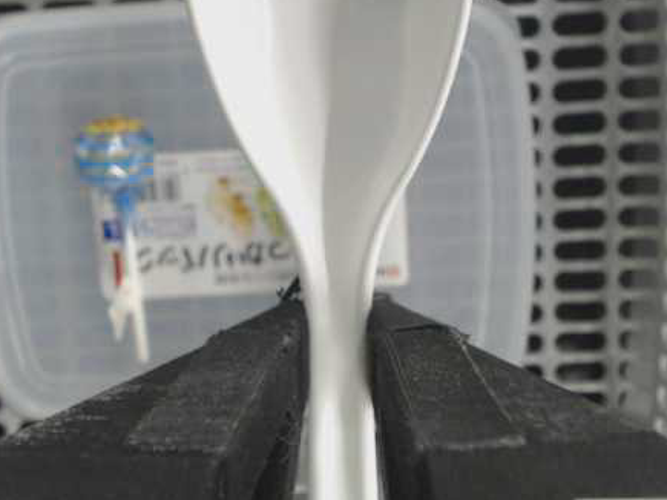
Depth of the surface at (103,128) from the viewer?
Roughly 13.2 inches from the viewpoint.

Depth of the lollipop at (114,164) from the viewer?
Roughly 13.3 inches from the viewpoint.

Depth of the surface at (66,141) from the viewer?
Roughly 14.2 inches from the viewpoint.

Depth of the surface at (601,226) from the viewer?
Roughly 17.6 inches from the viewpoint.

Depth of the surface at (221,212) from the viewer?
Roughly 14.4 inches from the viewpoint.

